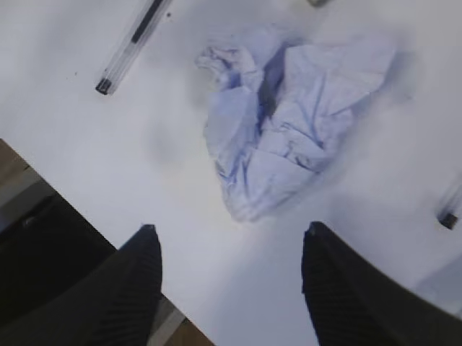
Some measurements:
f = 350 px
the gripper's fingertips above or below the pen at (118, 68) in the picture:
below
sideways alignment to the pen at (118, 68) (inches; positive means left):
2.8
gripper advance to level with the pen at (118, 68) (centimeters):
14.4
